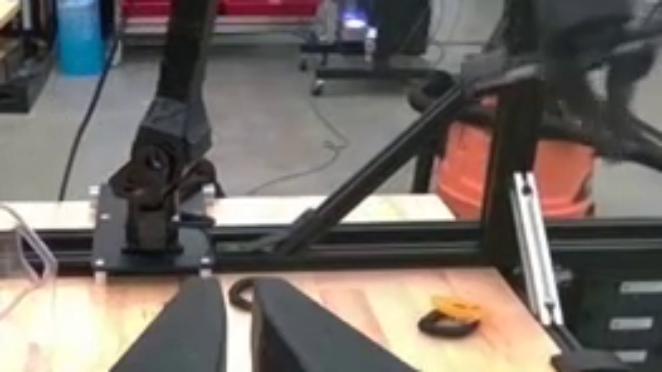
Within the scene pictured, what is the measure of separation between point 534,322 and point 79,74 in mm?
3795

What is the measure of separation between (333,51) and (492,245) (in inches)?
142.48

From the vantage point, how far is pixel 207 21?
750 millimetres

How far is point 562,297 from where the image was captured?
0.927 metres

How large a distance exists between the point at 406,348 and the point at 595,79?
27.7 cm

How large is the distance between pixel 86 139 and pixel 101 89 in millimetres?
663

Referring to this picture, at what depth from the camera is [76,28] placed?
4138 millimetres

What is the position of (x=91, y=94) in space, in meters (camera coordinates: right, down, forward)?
(-1.189, -0.458, 3.916)

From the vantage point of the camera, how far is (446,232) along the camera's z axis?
3.070 feet

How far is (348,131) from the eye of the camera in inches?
144.14

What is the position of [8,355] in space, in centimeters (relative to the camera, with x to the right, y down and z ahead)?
(-28.2, 15.0, 67.9)

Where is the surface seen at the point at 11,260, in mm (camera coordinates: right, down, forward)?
(-336, 79, 814)

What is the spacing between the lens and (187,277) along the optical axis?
829mm

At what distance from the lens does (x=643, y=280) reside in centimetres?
94.0

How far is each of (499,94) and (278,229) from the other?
263 mm

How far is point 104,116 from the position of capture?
3.659 m

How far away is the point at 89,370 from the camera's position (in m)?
0.674

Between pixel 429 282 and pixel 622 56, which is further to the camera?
pixel 429 282

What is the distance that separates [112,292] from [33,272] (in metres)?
0.089

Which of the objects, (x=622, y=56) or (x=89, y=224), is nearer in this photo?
(x=622, y=56)
